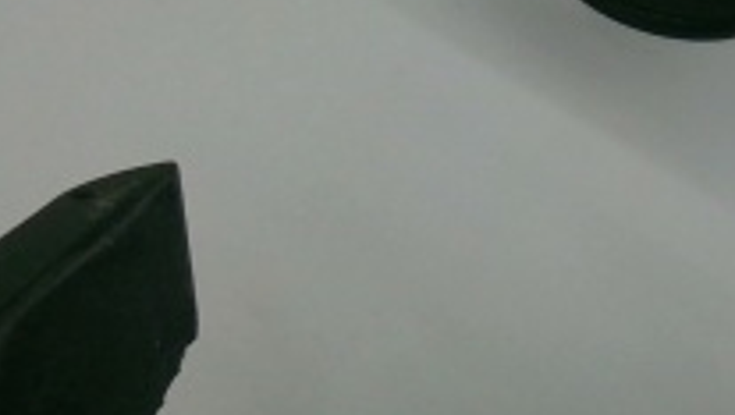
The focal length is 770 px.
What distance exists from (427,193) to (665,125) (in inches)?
2.82

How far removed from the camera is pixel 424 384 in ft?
0.541

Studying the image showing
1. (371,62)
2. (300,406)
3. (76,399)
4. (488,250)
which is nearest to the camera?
(76,399)

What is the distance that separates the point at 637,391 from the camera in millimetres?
161

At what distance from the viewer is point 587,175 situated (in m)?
0.197

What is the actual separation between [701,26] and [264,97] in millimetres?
134

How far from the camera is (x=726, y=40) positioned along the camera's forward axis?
22.7cm

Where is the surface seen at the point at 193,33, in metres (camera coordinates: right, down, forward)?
(-0.049, -0.051, 0.232)

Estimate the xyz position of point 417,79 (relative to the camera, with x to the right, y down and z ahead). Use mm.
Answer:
(15, -37, 219)

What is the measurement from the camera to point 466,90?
0.710 feet

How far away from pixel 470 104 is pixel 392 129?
24mm

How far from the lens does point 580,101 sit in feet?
0.699

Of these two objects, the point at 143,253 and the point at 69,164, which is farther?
the point at 69,164

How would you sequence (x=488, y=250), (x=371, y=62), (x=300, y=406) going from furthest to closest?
(x=371, y=62) > (x=488, y=250) > (x=300, y=406)

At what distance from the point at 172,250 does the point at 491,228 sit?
11.6cm

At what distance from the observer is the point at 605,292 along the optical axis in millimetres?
176

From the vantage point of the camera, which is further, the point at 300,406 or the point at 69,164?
the point at 69,164

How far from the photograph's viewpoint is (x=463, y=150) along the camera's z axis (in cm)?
20.3

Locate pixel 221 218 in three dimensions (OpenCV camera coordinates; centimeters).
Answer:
(-3.3, 0.2, 19.2)

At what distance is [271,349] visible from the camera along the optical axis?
17.1 cm

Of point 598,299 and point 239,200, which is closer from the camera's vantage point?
point 598,299

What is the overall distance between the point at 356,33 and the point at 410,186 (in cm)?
6.0
